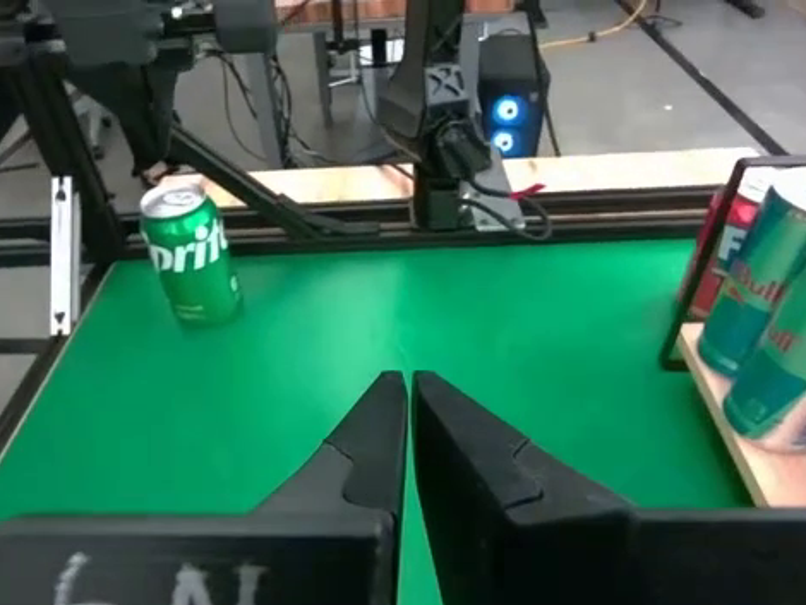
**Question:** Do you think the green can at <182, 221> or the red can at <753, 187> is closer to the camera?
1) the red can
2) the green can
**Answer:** 1)

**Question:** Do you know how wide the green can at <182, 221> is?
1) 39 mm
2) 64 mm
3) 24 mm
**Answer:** 2)

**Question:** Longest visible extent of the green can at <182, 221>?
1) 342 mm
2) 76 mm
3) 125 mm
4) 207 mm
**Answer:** 3)

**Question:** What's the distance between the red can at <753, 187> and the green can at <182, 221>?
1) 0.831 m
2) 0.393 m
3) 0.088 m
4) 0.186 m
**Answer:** 2)

